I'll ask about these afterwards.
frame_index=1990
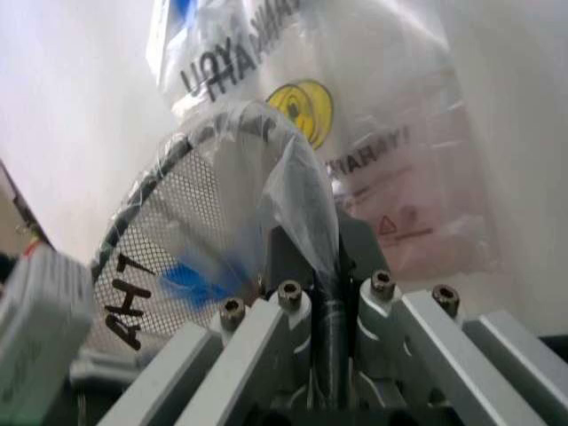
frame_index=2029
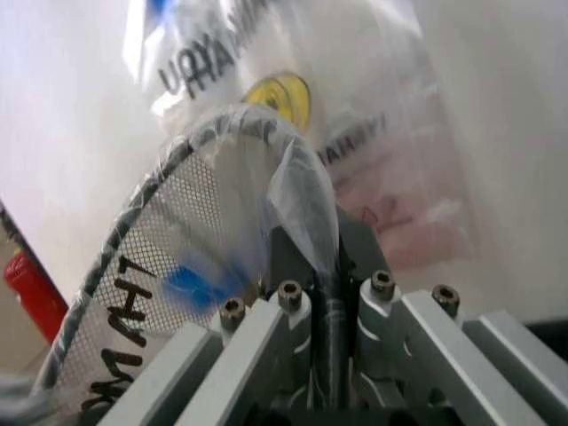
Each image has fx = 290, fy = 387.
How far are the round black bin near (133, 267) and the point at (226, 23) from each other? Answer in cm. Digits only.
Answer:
24.1
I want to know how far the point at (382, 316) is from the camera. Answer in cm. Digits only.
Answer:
9.1
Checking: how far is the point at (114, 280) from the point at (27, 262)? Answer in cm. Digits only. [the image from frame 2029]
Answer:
82.0
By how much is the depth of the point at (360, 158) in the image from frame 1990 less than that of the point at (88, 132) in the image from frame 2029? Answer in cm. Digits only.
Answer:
23.1
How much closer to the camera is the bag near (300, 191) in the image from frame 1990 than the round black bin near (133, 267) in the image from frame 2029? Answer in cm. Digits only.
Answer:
9.7
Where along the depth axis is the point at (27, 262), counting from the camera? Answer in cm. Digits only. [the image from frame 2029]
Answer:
79.2
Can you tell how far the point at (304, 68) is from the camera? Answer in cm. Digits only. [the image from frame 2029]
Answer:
28.5
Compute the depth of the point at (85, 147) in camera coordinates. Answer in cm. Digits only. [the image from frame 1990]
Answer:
57.9
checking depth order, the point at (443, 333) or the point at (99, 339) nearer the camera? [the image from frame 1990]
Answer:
point at (443, 333)
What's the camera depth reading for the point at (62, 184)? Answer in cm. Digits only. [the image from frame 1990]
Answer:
65.6
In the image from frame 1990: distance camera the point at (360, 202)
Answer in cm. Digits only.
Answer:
31.0
